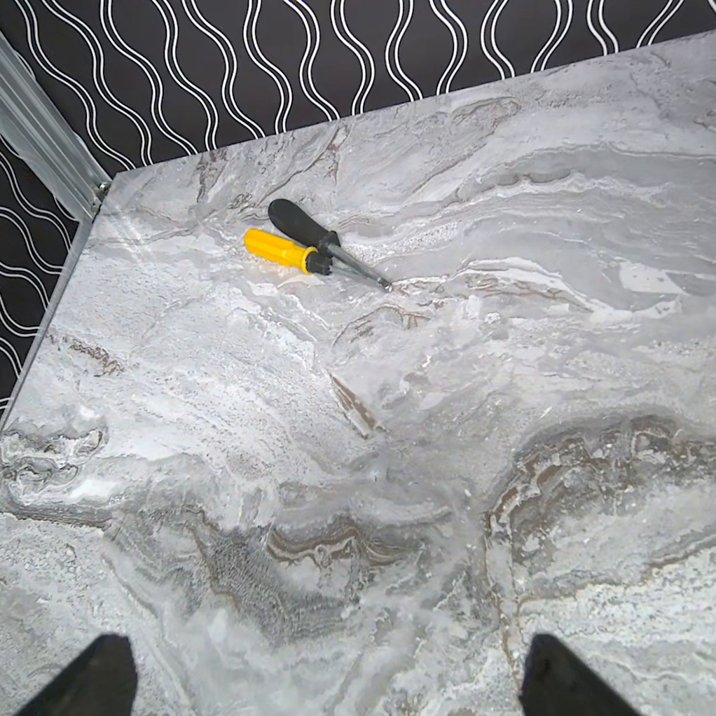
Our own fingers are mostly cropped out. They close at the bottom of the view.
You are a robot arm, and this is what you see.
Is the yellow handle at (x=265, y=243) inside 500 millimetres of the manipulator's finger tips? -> yep
